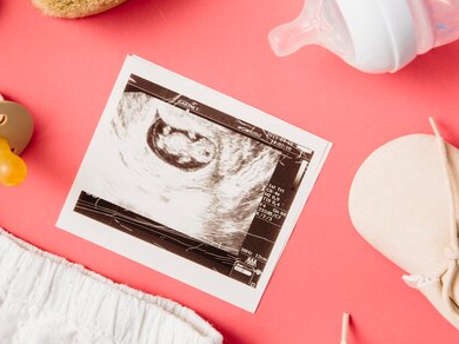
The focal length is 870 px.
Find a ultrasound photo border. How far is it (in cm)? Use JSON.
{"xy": [160, 244], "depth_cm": 43.6}
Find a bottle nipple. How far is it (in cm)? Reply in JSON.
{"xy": [313, 25], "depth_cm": 41.6}
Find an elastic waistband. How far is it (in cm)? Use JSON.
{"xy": [33, 270], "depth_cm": 42.9}
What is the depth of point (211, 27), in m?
0.431
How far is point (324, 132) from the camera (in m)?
0.431
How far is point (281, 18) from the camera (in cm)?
42.9
